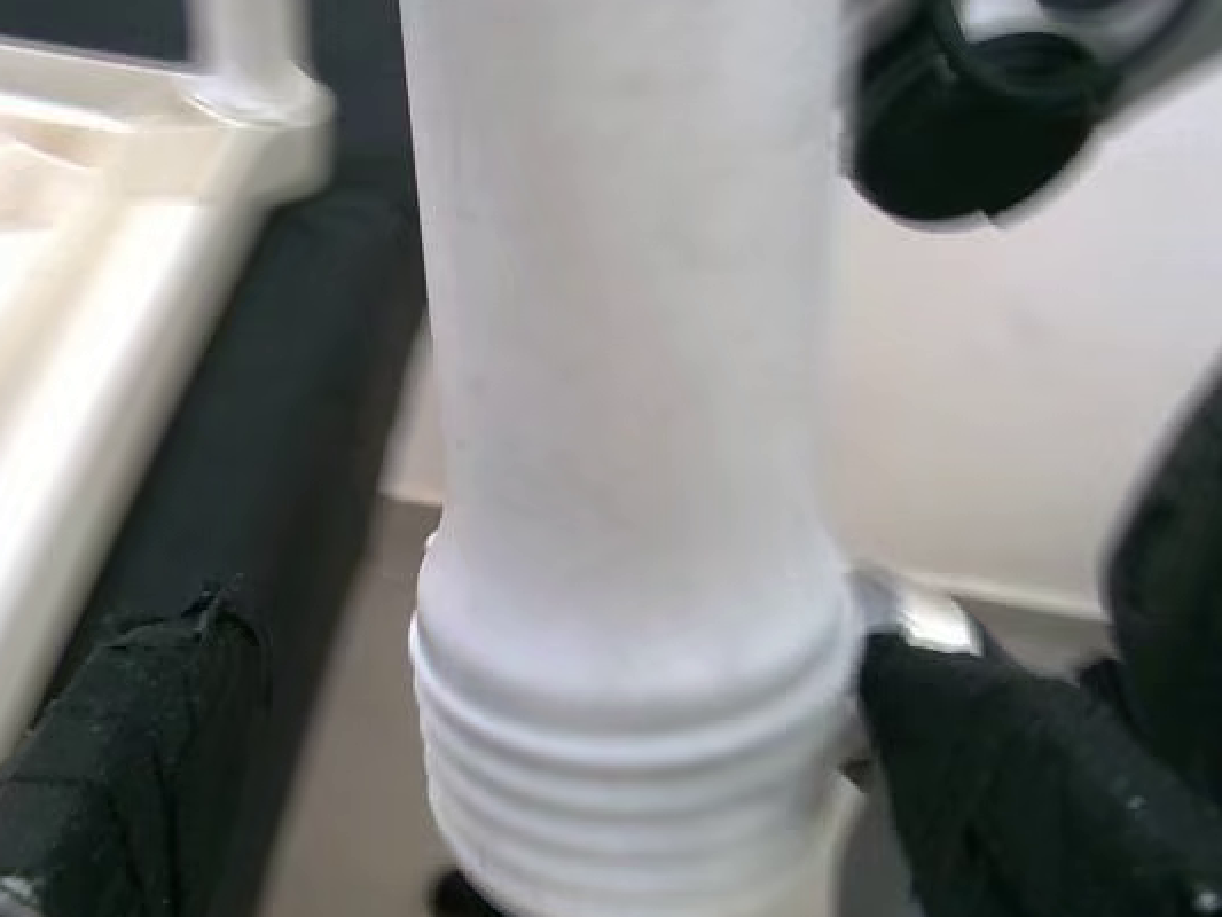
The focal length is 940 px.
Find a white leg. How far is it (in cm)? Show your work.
Location: (638, 629)
Opposite edges: (447, 465), (812, 460)
Size in pixels = √((812 - 447)² + (465 - 460)²) = 365 px
Physical size ≈ 3.3 cm
Depth = focal length × physical size / size in pixels = 940 × 3.3 / 365 = 8.5 cm
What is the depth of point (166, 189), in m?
0.340
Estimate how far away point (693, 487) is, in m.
0.078
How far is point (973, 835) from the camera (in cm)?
7.9
